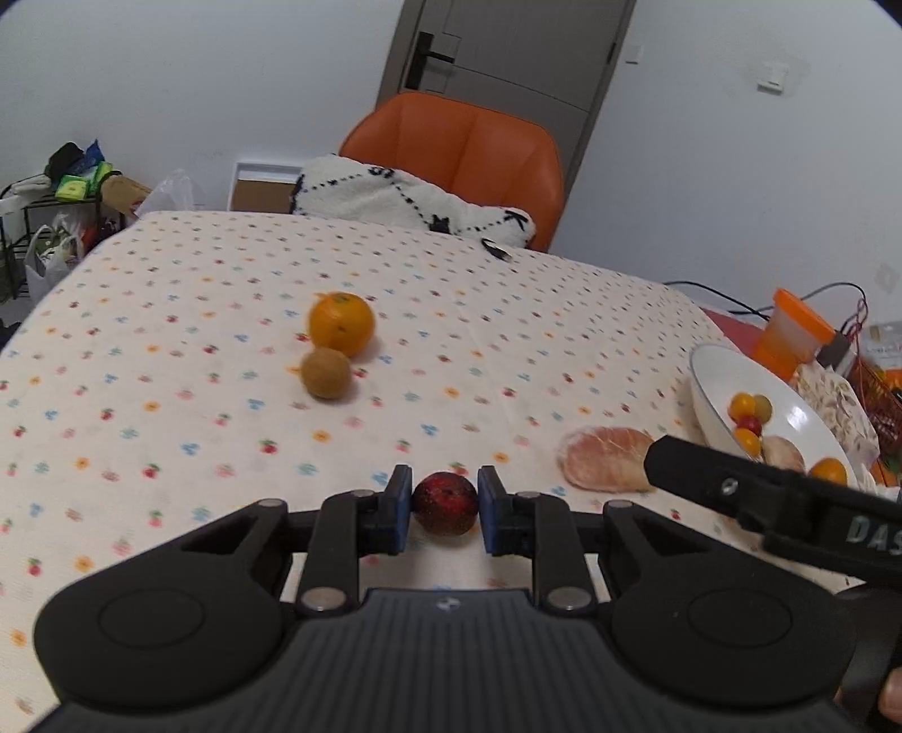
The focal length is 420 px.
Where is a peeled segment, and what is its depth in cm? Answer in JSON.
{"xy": [606, 464], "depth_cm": 19.5}
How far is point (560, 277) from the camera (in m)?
0.425
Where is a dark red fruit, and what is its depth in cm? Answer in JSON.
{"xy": [445, 503], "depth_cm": 13.4}
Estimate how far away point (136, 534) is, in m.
0.115
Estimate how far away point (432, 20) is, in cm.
105.0
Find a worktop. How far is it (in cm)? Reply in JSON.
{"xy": [168, 338], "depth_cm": 19.8}
